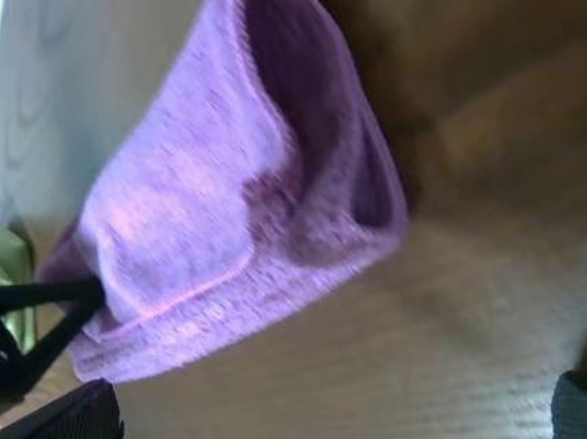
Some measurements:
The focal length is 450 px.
Is the purple cloth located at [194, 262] beyond where the jaws end up after a 5 centimetres advance along their pointing direction? yes
You're trying to reach the purple cloth. Move left or right? left
